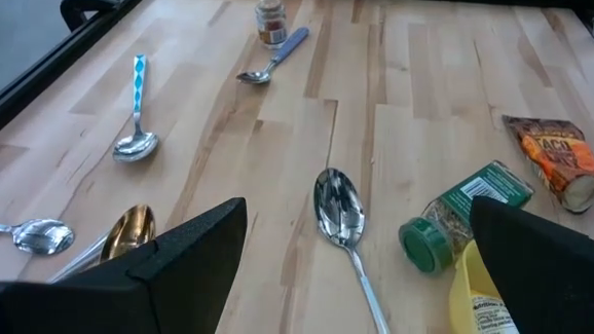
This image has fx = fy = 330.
Input: Along the approach axis only, how far from the fingertips to the spoon at pixel (249, 77)? Reply in plain English.
Output: That'd be 31 cm.
Input: wrist view, fingers at the green spice jar at pixel (436, 234), up or down? Reply in plain English.
Output: Down from the camera's view.
Input: what sideways move puts the gripper in line with the orange snack packet at pixel (555, 147)? Reply in plain English.
Output: Close to 22 cm to the right.
Input: Which way must you shift to be aligned with the green spice jar at pixel (436, 234): left or right? Reply in plain English.
Output: Right for the green spice jar at pixel (436, 234).
Input: If I wanted my jaws lined up with the spoon at pixel (249, 77), how far would I slide sideways? Reply in plain English.
Output: It's 11 cm to the left.
